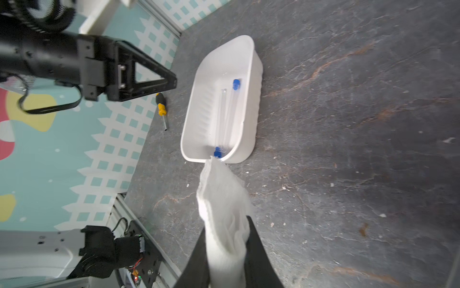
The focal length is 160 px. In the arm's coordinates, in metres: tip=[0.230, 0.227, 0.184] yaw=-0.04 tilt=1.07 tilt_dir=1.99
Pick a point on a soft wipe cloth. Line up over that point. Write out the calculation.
Soft wipe cloth: pixel (226, 256)
Where the gripper would land: (309, 226)
Offset right in the image ≈ 0.020 m, ignoring height (the point only appears left of the landing spot because of the viewpoint)
Offset up in the image ≈ -0.006 m
Image right, in the arm's axes = (cos(yaw), sin(yaw)) = (cos(-0.04), sin(-0.04)) = (0.999, -0.040)
Image up, in the arm's axes = (-sin(yaw), cos(yaw)) = (0.040, 0.999)
Move = offset right · image right + offset up · image up = 0.020 · (0.999, -0.040) + (-0.006) · (0.040, 0.999) = (0.020, -0.007) m
Goal = tip + move = (0.230, 0.227) + (0.020, -0.007) = (0.250, 0.220) m
Distance to move = √(0.020² + (-0.007)²) = 0.021 m
Lined up to begin with (within 0.02 m)? 0.021 ≥ 0.02, so no
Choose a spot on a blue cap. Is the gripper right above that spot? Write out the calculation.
Blue cap: pixel (235, 81)
Where the gripper would land: (309, 226)
Offset right in the image ≈ -0.099 m
Offset up in the image ≈ 0.284 m
Image right, in the arm's axes = (cos(yaw), sin(yaw)) = (cos(-0.04), sin(-0.04)) = (0.999, -0.040)
Image up, in the arm's axes = (-sin(yaw), cos(yaw)) = (0.040, 0.999)
Move = offset right · image right + offset up · image up = -0.099 · (0.999, -0.040) + 0.284 · (0.040, 0.999) = (-0.088, 0.288) m
Goal = tip + move = (0.230, 0.227) + (-0.088, 0.288) = (0.142, 0.515) m
Distance to move = √((-0.088)² + 0.288²) = 0.301 m
Lined up (within 0.02 m)? 0.301 ≥ 0.02, so no
